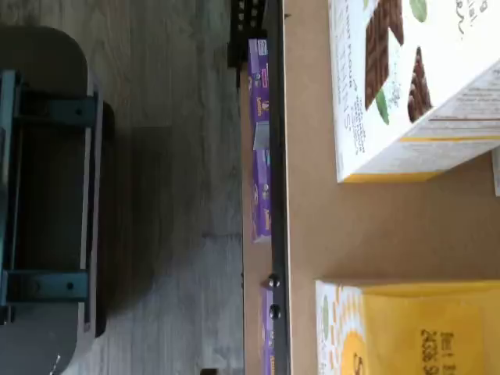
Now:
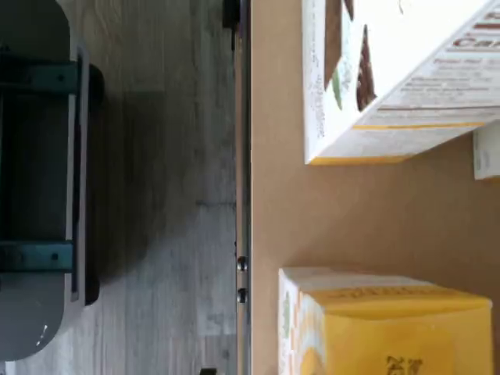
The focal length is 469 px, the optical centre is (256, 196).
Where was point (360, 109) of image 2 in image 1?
[412, 120]
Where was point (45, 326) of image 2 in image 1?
[58, 357]
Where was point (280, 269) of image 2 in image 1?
[317, 281]
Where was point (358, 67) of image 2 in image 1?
[410, 84]
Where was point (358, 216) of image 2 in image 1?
[389, 231]
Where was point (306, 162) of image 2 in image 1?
[339, 180]
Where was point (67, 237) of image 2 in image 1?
[81, 266]
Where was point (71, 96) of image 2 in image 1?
[88, 129]
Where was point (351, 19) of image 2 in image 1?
[401, 44]
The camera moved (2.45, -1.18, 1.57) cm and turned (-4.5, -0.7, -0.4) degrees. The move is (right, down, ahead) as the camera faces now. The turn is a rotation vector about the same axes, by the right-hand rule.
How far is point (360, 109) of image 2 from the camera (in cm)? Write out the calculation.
In image 1: (412, 120)
Lens distortion: small
With the camera's turn undone = (412, 120) rotated by (4.5, 0.7, 0.4) degrees = (422, 82)
Disparity in x = 422 - 360 = 62 px
Pixels from centre = 422 - 256 = 166 px
Depth = (focal length * move right - pixels from centre * move ahead) / disparity = (469 * 2.45 - 166 * 1.57) / 62 = (1149.05 - 260.62) / 62 = 888.43 / 62 = 14.3 cm
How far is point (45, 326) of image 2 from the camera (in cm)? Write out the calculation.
In image 1: (58, 357)
Lens distortion: small
With the camera's turn undone = (58, 357) rotated by (4.5, 0.7, 0.4) degrees = (68, 315)
Disparity in x = 68 - 45 = 23 px
Pixels from centre = 68 - 256 = -188 px
Depth = (focal length * move right - pixels from centre * move ahead) / disparity = (469 * 2.45 - (-188) * 1.57) / 23 = (1149.05 - (-295.16)) / 23 = 1444.21 / 23 = 62.8 cm
